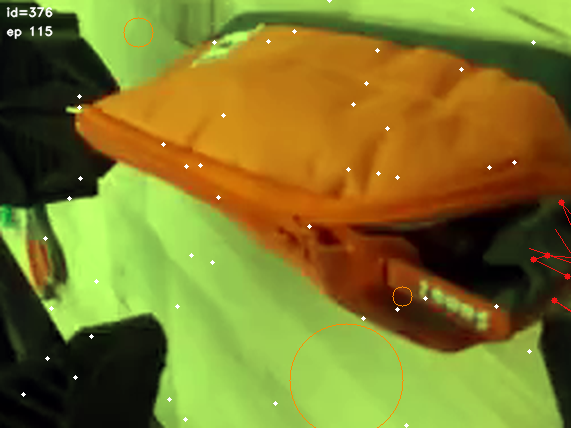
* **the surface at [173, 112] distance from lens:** 29.2 cm
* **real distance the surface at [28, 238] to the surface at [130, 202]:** 25.6 cm
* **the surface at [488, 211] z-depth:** 22.0 cm
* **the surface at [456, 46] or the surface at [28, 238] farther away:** The surface at [28, 238]
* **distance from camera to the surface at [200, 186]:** 26.6 cm
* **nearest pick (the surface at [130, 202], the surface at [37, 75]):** The surface at [37, 75]
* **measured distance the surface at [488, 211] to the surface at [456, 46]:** 8.5 cm
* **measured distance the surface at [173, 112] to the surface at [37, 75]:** 11.4 cm
